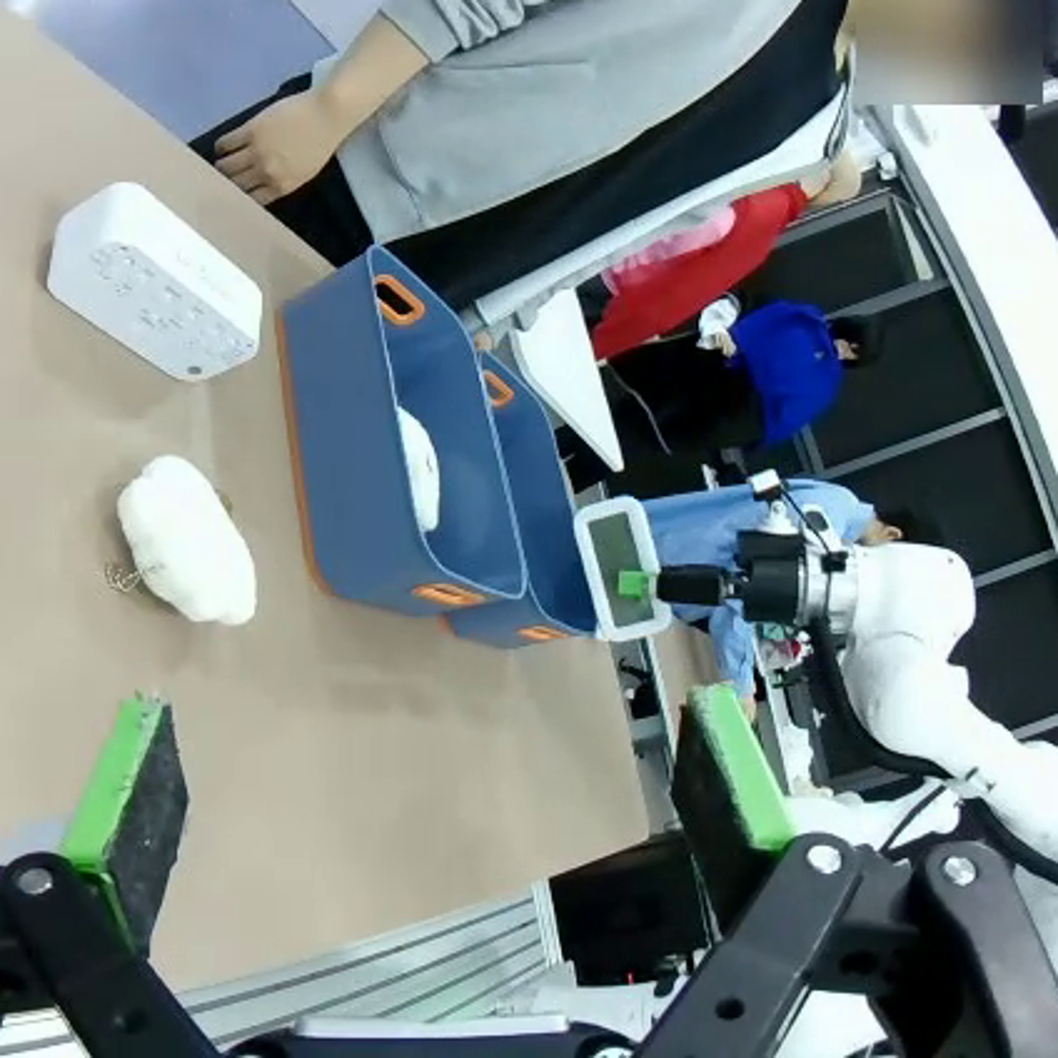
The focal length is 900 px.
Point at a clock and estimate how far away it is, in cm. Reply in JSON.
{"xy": [153, 280], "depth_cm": 48.1}
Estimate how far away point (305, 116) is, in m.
0.784
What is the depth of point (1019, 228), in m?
3.135
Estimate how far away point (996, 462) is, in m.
3.135
